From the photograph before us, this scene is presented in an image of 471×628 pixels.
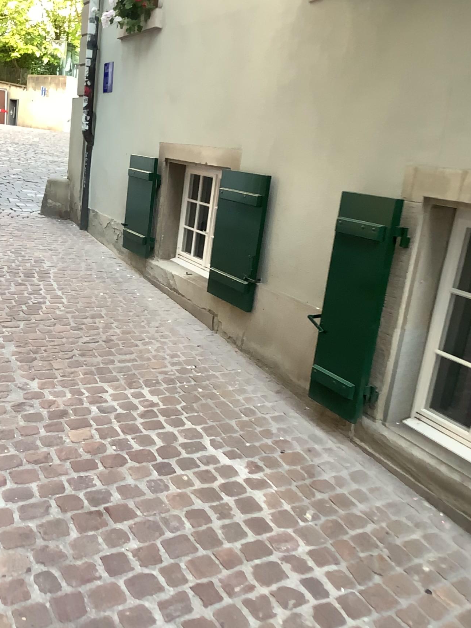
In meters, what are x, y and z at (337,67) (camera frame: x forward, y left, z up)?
(2.86, -0.51, 1.23)

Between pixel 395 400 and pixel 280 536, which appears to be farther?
pixel 395 400

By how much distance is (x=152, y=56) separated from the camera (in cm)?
493

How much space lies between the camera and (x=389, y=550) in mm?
2078

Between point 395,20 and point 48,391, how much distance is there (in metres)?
2.30

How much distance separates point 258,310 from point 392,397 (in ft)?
3.59

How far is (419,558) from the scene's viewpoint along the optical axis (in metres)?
2.06

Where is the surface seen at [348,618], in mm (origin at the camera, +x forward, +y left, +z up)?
(1745, -336, -903)

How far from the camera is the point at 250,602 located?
5.72ft

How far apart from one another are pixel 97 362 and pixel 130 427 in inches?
28.0

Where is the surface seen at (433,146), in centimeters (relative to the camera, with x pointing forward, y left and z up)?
(238, -82, 69)

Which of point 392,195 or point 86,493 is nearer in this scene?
point 86,493

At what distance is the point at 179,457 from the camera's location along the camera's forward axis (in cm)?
243

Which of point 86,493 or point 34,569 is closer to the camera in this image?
point 34,569

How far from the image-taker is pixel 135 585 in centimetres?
172

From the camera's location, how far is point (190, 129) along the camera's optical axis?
437 cm

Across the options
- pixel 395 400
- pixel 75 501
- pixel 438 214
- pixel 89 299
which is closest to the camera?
pixel 75 501

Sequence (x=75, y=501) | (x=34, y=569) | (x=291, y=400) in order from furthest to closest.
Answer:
(x=291, y=400)
(x=75, y=501)
(x=34, y=569)

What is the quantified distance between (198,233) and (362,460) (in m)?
2.50

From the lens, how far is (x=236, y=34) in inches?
146

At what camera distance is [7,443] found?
2.30 m

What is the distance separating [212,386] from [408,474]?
113 centimetres

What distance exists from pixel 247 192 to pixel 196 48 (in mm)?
1464
